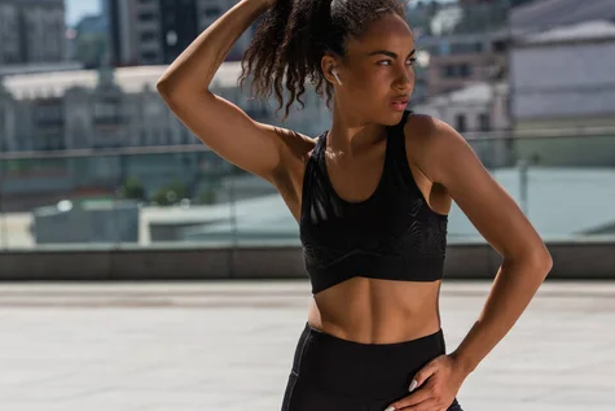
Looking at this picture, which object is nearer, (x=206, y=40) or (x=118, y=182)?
(x=206, y=40)

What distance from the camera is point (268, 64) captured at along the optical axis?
3531mm

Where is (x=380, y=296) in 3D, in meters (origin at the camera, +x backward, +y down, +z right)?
(-3.25, 0.19, 0.15)

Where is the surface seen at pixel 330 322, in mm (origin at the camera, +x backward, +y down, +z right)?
(-3333, 253, 51)

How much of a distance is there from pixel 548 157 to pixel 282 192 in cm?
1269

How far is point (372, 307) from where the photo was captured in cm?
327

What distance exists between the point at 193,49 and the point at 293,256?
13242mm

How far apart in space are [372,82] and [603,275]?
1249cm

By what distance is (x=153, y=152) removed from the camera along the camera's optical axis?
17547 millimetres

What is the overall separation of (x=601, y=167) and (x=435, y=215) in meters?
12.7

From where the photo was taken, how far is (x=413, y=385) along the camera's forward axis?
3262 mm

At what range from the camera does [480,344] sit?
3.24m

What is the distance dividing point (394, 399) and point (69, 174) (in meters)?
15.2

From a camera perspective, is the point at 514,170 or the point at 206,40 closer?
the point at 206,40

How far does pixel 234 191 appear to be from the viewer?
1696 cm

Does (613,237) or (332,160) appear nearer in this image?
(332,160)

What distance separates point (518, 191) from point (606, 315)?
3.56m

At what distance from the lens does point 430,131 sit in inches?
127

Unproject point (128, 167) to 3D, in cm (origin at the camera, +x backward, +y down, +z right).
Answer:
(-1756, -43, -204)

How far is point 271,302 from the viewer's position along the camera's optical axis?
14442 millimetres

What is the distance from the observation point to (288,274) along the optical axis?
16655 millimetres
